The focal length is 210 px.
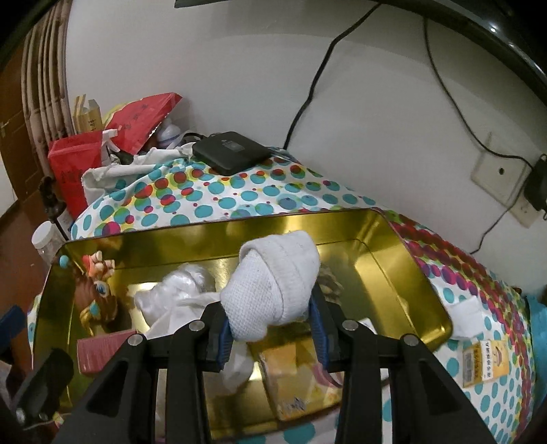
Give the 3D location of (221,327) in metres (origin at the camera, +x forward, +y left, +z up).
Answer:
(0.079, 0.021, -0.039)

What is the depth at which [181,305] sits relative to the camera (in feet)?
0.38

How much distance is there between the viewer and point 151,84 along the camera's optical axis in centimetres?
41.1

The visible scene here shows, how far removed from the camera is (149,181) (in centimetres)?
27.7

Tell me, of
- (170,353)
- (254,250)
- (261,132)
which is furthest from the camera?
(261,132)

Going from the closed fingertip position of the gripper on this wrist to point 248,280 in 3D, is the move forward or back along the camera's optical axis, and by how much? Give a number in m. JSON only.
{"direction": "back", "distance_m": 0.033}

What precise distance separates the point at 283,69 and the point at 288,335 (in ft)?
1.19

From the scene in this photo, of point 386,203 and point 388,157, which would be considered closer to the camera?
point 388,157

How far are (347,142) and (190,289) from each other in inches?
11.76

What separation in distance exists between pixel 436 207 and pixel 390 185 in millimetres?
89

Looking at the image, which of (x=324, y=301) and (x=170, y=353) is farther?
(x=324, y=301)

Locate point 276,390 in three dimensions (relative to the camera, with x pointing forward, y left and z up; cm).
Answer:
(10.2, -0.2, -9.7)

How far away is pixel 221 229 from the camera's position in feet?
0.57

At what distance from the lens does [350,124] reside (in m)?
0.28

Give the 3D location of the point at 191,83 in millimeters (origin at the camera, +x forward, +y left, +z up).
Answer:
(362, 182, 335)

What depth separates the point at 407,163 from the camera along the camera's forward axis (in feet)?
0.85

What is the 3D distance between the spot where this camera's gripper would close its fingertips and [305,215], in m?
0.08

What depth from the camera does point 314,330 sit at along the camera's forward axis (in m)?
0.09

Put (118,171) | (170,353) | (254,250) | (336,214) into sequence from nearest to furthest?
(170,353) < (254,250) < (336,214) < (118,171)

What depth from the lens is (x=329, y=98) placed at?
268 millimetres

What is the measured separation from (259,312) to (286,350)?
0.05 metres

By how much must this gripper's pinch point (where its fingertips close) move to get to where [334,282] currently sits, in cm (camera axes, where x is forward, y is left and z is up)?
(1.6, -4.4, -0.1)

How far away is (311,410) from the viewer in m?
0.09

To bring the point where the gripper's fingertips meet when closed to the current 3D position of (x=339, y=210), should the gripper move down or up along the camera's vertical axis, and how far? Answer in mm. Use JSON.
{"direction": "up", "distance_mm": 57}

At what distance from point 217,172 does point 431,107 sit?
341mm

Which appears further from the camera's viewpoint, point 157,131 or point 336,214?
point 157,131

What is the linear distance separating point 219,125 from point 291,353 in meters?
0.44
